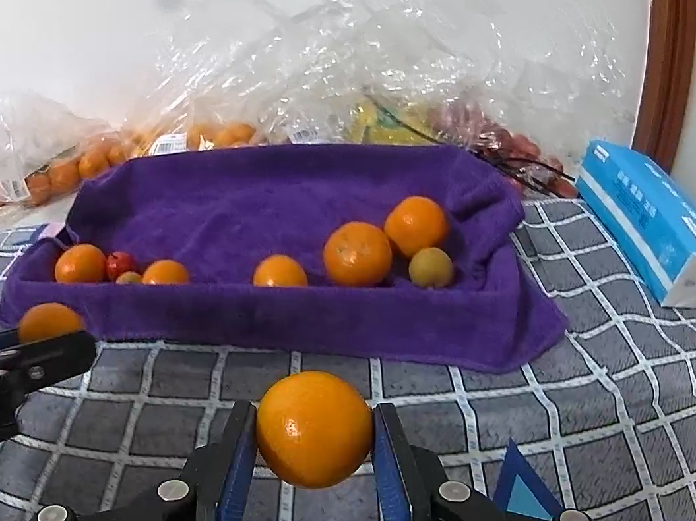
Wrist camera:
**Is the orange near x=311, y=423 more than 5 cm in width?
1) Yes
2) No**
2

**Horizontal direction for moving the blue tissue pack to the orange near x=311, y=423? (left/right)
1) left
2) right**
1

**Given the blue tissue pack, is the purple towel near x=216, y=212 left or right of it in the image?
1) right
2) left**
2

**which direction in depth does the blue tissue pack travel to get to the purple towel near x=216, y=212: farther from the camera or closer to it?
1) farther
2) closer**
1

**Would you say the orange near x=311, y=423 is farther from the viewer than the purple towel near x=216, y=212, or closer to the viewer?
1) farther
2) closer**
2

**Relative to the photo, should the orange near x=311, y=423 be pushed down or up so it arrives at the blue tissue pack?
1) up
2) down**
1

